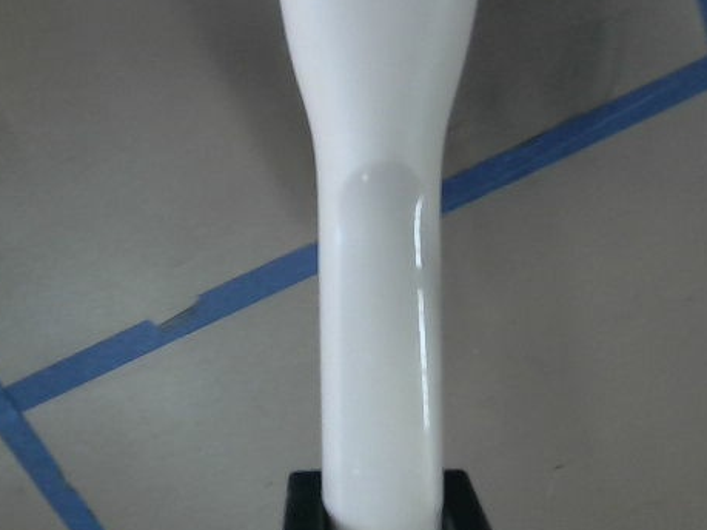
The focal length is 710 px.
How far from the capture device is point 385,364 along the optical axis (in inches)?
5.38

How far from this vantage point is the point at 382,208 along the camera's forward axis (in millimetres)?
134

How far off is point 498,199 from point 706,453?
13.1cm

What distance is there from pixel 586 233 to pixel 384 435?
12.0cm

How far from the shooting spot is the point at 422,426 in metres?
0.14

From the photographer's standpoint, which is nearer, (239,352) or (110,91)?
(110,91)

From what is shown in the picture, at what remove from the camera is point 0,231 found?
0.645 feet

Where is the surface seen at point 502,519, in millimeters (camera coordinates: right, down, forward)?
(54, 92, 260)

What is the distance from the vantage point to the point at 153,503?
0.23m

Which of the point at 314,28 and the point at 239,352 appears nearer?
the point at 314,28

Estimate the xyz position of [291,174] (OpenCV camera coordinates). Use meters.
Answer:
(-0.018, -0.026, 0.205)

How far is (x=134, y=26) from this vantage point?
0.18 m

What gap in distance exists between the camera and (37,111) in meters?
0.19

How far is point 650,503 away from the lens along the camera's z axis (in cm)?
26.8

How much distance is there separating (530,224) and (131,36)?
0.422ft

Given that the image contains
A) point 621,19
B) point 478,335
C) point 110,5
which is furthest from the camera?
point 478,335

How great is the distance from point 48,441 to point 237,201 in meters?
0.10

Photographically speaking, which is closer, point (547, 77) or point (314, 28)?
point (314, 28)

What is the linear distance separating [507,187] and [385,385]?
101 mm

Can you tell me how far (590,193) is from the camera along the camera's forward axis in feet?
0.73

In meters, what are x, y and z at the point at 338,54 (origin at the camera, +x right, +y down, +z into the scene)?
(-0.003, -0.039, 0.131)

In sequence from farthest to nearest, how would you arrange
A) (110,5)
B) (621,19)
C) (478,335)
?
(478,335)
(621,19)
(110,5)

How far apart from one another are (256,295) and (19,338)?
71 millimetres
